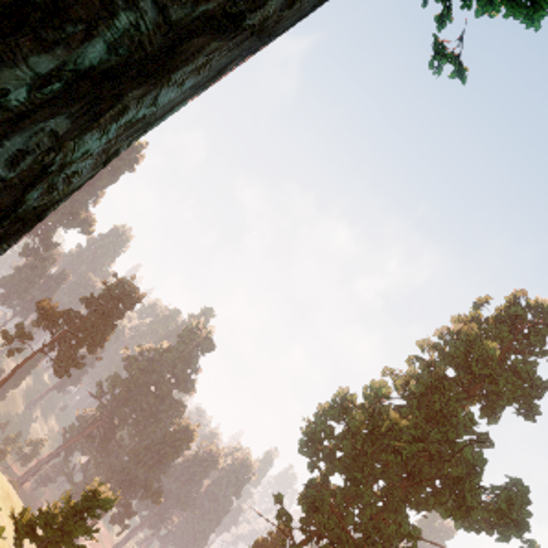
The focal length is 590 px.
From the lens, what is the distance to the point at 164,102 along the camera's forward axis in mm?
1797

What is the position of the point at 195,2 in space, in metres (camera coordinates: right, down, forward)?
(-0.23, -0.73, 1.61)

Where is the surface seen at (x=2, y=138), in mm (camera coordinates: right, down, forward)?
(-681, -336, 1389)

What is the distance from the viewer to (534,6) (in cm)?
1223

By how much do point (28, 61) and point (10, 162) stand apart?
0.25 meters

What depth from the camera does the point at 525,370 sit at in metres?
46.7

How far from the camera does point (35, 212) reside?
1670 mm

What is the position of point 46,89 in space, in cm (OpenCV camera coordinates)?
(-58, -46, 142)

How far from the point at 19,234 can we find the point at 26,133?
1.22ft

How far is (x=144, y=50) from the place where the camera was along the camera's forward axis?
158 centimetres

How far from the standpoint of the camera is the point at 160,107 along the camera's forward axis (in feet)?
5.93

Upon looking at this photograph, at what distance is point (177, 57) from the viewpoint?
168 cm

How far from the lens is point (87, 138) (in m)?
1.60

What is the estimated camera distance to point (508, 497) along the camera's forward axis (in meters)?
37.4
